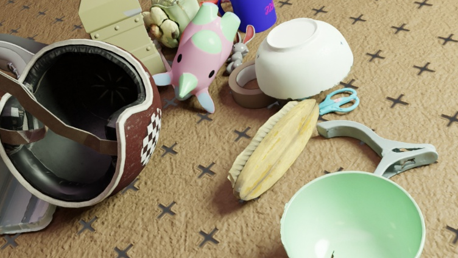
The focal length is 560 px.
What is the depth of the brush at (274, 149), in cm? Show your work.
Edges: (314, 99), (237, 197)
Physical span parallel to the image plane ≈ 17.4 cm
Span in the image = √((314 - 237)² + (197 - 99)²) = 125 px
Depth = focal length · physical span / span in the image = 560 · 17.4 / 125 = 78.0 cm
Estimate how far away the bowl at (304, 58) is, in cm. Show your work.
Edges: (255, 59), (353, 59)
Physical span parallel to the image plane ≈ 15.2 cm
Span in the image = 353 - 255 = 98 px
Depth = focal length · physical span / span in the image = 560 · 15.2 / 98 = 86.9 cm
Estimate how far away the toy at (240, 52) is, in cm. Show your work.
Edges: (248, 25), (230, 73)
Physical span parallel to the image plane ≈ 9.3 cm
Span in the image = √((248 - 230)² + (73 - 25)²) = 51 px
Depth = focal length · physical span / span in the image = 560 · 9.3 / 51 = 102.1 cm
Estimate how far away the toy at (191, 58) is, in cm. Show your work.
Edges: (217, 5), (177, 98)
Physical span parallel to the image plane ≈ 17.7 cm
Span in the image = √((217 - 177)² + (98 - 5)²) = 101 px
Depth = focal length · physical span / span in the image = 560 · 17.7 / 101 = 98.1 cm
